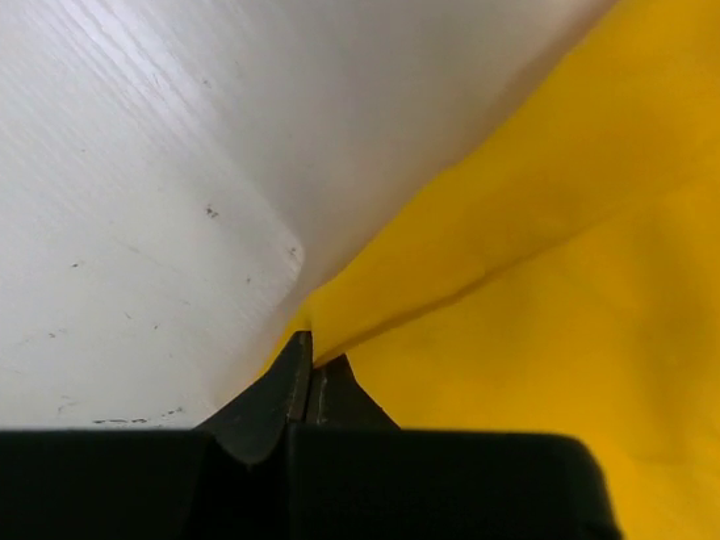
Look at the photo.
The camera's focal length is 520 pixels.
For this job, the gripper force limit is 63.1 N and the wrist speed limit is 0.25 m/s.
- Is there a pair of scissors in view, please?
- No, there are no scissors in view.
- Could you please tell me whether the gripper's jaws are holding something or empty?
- Holding something
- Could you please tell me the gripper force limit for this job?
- 63.1 N
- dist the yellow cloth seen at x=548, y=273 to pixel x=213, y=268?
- 9.9 centimeters
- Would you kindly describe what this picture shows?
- A dark gripper is pinching the edge of a piece of yellow fabric that lies on a white, slightly marked surface.
